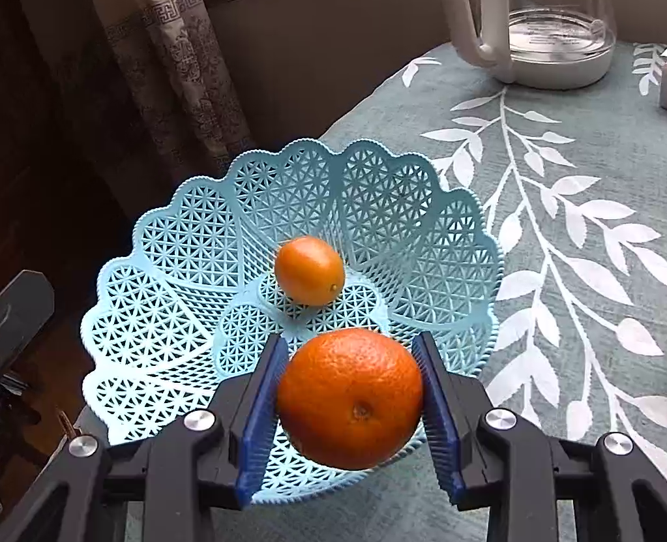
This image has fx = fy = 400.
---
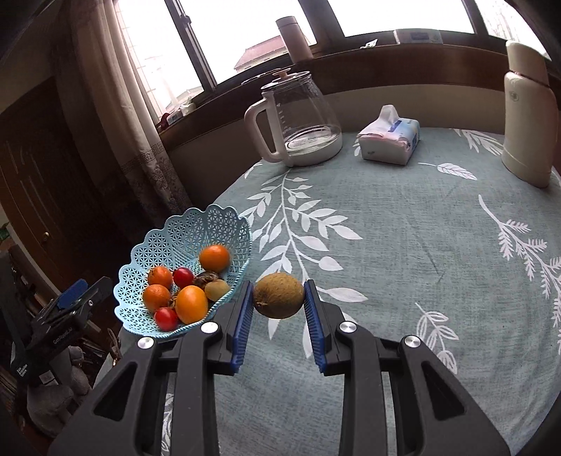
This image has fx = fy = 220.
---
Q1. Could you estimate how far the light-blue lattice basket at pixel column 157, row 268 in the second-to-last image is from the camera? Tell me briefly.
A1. Roughly 24.0 cm from the viewpoint.

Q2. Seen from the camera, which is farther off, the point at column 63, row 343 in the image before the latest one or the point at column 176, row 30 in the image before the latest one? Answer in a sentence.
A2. The farther one is the point at column 63, row 343 in the image before the latest one.

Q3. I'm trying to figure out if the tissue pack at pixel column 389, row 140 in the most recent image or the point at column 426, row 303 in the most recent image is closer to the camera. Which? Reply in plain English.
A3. The point at column 426, row 303 in the most recent image, I think.

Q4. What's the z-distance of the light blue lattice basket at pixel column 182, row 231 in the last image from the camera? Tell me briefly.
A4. Close to 33.6 cm.

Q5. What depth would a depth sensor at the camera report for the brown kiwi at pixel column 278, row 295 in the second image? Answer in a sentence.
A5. Its depth is about 10.8 cm.

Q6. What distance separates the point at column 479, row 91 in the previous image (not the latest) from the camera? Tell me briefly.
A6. 34.6 cm, roughly.

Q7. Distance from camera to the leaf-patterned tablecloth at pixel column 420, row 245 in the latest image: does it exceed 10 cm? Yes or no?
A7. yes

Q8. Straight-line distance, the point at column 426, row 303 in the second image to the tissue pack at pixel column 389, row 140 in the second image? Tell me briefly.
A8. Somewhere around 27.6 cm.

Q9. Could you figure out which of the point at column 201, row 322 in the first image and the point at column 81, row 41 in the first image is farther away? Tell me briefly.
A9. The point at column 81, row 41 in the first image.

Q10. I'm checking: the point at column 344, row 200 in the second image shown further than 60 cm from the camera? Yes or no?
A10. no

